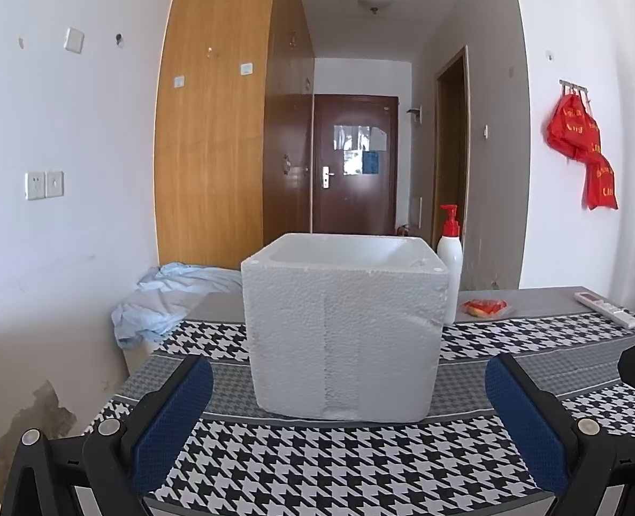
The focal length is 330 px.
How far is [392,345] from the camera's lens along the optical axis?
0.900 ft

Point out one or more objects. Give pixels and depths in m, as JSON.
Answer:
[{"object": "white foam box", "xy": [346, 332], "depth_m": 0.278}, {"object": "houndstooth-covered table", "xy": [346, 466], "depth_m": 0.244}, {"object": "crumpled light blue cloth", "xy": [169, 300], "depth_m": 1.268}]

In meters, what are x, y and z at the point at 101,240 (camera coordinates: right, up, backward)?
(-0.881, 0.072, -1.127)

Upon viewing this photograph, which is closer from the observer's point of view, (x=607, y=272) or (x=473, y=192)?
(x=607, y=272)

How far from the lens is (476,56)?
5.633 feet

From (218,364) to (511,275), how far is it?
62.00 inches

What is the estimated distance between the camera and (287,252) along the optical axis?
370 millimetres

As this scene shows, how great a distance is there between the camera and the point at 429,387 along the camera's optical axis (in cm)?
28.1

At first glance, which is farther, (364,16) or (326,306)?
(364,16)

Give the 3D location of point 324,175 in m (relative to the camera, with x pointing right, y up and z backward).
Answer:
(0.082, 1.008, -3.929)

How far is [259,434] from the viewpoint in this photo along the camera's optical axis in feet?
0.939

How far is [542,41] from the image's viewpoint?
3.644ft

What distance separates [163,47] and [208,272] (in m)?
1.232

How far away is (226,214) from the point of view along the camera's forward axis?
1542 mm

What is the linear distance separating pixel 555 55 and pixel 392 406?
1844 millimetres

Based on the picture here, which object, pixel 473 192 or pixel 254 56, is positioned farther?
pixel 473 192

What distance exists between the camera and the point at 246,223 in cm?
154.8

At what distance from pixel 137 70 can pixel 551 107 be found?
199.9 cm
